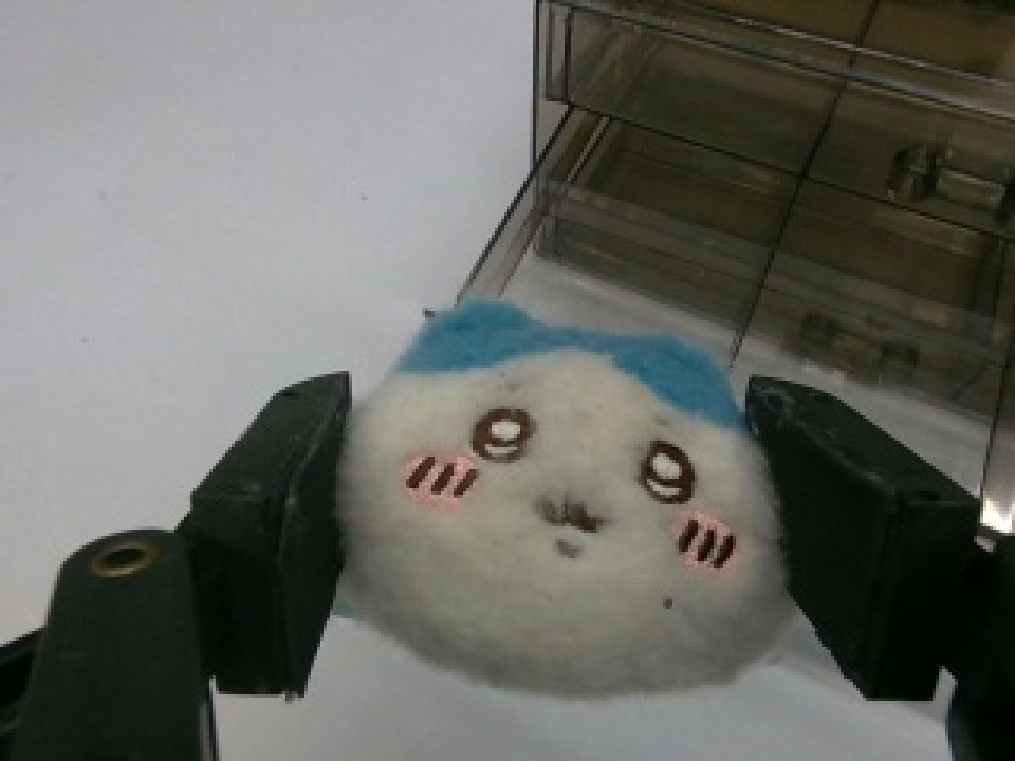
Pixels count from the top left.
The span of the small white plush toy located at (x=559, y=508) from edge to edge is 5.0 centimeters.
